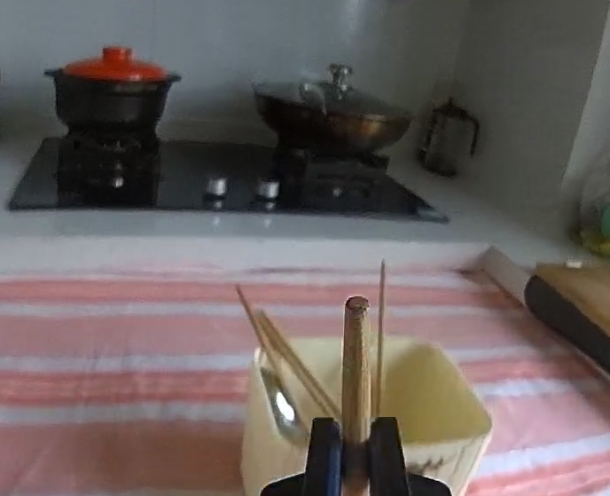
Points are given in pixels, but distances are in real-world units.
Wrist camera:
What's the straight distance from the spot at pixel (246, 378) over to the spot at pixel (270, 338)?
They're about 16.5 cm apart.

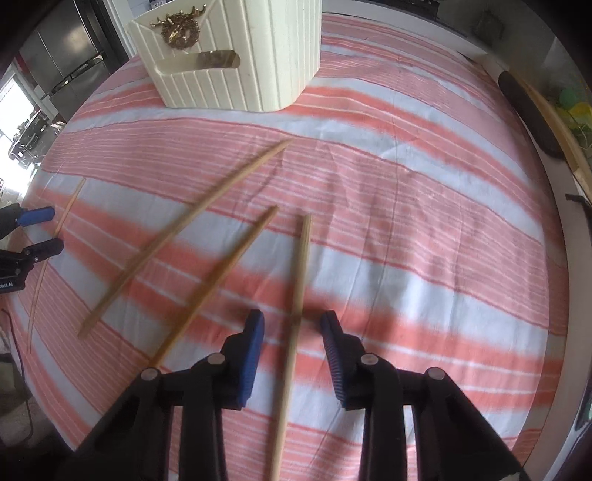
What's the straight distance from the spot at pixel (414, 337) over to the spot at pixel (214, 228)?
They're about 14.2 cm apart.

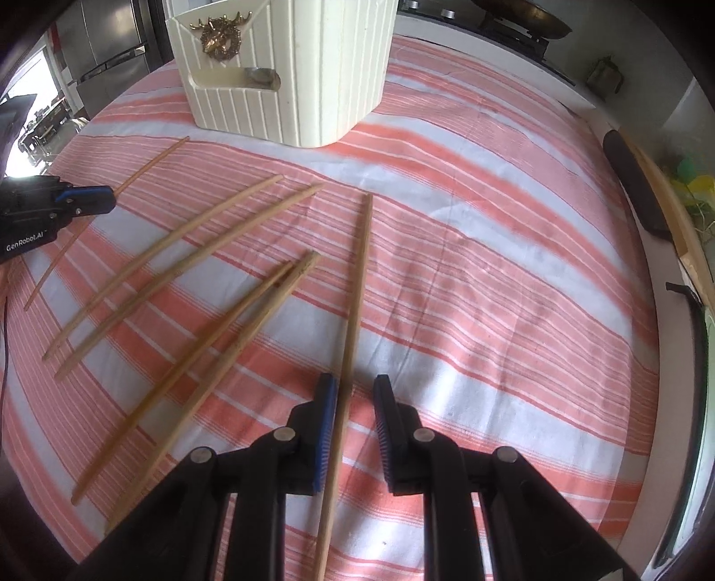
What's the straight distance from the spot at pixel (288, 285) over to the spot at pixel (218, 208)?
They're about 7.6 cm apart.

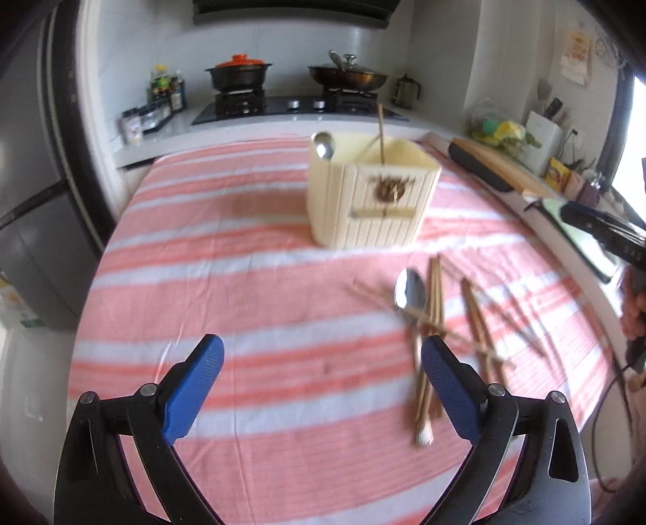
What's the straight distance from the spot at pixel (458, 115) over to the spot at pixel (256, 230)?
They're about 99.4 cm apart.

